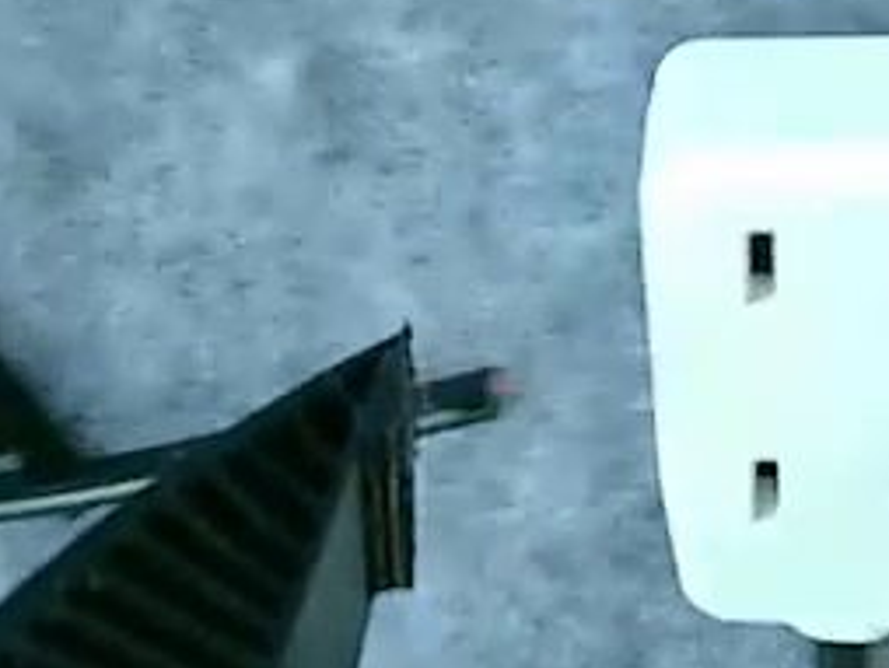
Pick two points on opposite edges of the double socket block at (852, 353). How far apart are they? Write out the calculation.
Real size ≈ 5.2 cm
Edge pixels: (852, 36), (852, 645)
Apparent size = 645 - 36 = 609 px
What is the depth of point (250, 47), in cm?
13.3
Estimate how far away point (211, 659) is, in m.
0.10
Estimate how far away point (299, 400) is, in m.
0.12
